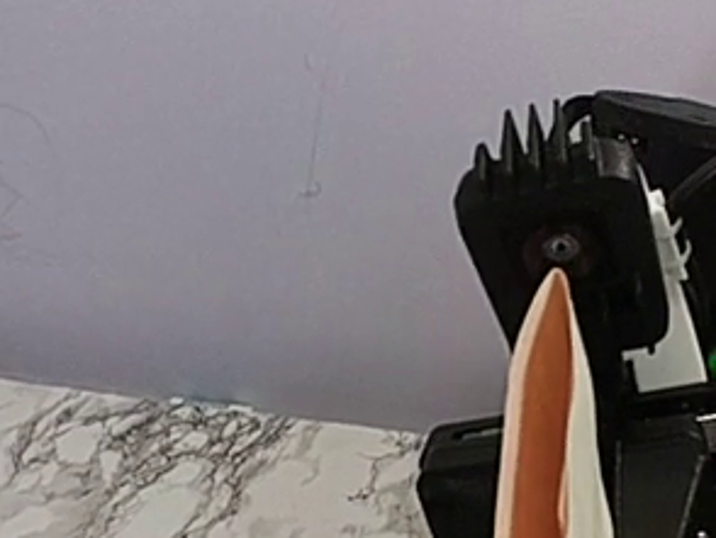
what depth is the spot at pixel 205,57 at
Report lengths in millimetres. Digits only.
653
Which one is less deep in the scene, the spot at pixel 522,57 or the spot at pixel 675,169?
spot at pixel 675,169
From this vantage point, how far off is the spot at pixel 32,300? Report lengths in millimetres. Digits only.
777
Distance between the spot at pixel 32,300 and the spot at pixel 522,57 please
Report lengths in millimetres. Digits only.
513
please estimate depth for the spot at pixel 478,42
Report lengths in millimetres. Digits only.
600
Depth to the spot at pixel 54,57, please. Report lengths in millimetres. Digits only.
682
